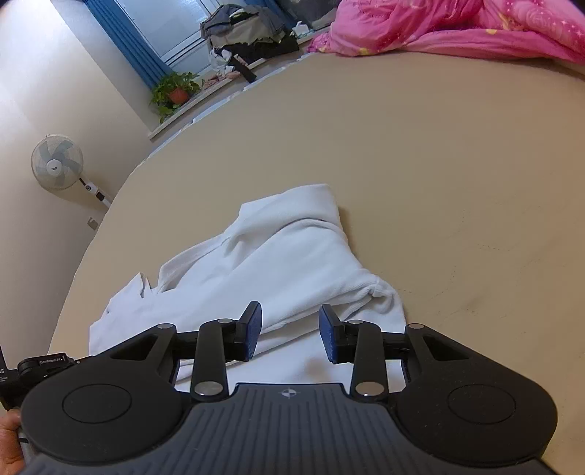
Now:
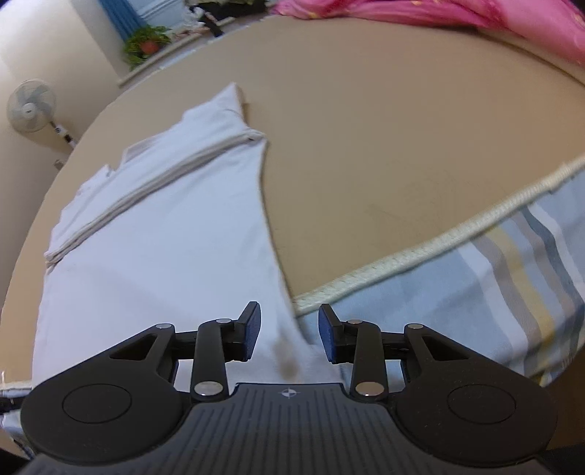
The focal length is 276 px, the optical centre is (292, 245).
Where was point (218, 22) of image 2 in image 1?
[249, 65]
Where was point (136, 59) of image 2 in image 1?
[165, 109]
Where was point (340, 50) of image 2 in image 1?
[432, 106]
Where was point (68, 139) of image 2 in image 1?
[101, 197]
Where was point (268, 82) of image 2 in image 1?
[353, 160]
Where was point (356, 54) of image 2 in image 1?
[458, 114]
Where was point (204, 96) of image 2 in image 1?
[260, 175]
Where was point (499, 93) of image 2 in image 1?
out of view
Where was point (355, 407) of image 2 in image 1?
on the gripper
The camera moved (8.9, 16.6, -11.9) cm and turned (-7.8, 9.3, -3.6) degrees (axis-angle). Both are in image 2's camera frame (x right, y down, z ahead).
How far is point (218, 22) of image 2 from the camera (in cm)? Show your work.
Same point in image 1: (249, 65)
Lens distortion: too large to triangulate
Depth ~ 153.4 cm
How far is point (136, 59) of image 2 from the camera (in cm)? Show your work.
Same point in image 1: (165, 109)
Lens distortion: too large to triangulate
Depth ~ 172.0 cm
